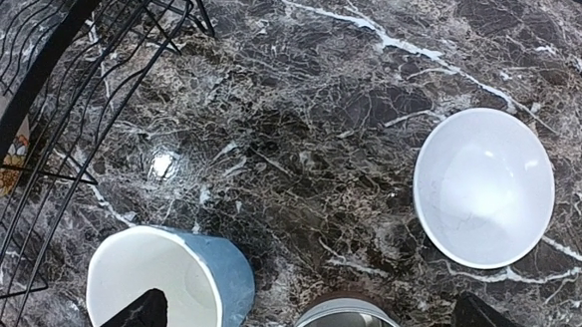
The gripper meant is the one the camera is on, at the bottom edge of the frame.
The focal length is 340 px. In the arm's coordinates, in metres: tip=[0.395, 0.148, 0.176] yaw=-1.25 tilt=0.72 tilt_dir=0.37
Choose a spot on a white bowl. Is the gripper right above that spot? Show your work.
White bowl: pixel (483, 175)
Where the gripper would land: (321, 266)
Offset right in the image ≈ 0.131 m
Offset up in the image ≈ 0.065 m
Image right, in the arm's axes = (cos(yaw), sin(yaw)) = (cos(-1.25), sin(-1.25)) = (0.315, -0.949)
Image up, in the arm's axes = (-sin(yaw), cos(yaw)) = (0.949, 0.315)
Move = offset right × image right + offset up × image up = 0.131 × (0.315, -0.949) + 0.065 × (0.949, 0.315) = (0.103, -0.104) m
New position = tip + move = (0.395, 0.148) + (0.103, -0.104) = (0.498, 0.044) m
Distance to move = √(0.103² + (-0.104)²) = 0.146 m
Lined up (within 0.02 m)? 0.146 ≥ 0.02, so no
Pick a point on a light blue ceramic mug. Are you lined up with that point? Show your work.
Light blue ceramic mug: pixel (164, 266)
Where the gripper would land: (321, 266)
Offset right in the image ≈ -0.109 m
Offset up in the image ≈ -0.002 m
Image right, in the arm's axes = (cos(yaw), sin(yaw)) = (cos(-1.25), sin(-1.25)) = (0.315, -0.949)
Image up, in the arm's axes = (-sin(yaw), cos(yaw)) = (0.949, 0.315)
Move = offset right × image right + offset up × image up = -0.109 × (0.315, -0.949) + (-0.002) × (0.949, 0.315) = (-0.036, 0.103) m
New position = tip + move = (0.395, 0.148) + (-0.036, 0.103) = (0.359, 0.251) m
Distance to move = √((-0.036)² + 0.103²) = 0.109 m
Lined up (within 0.02 m)? 0.109 ≥ 0.02, so no
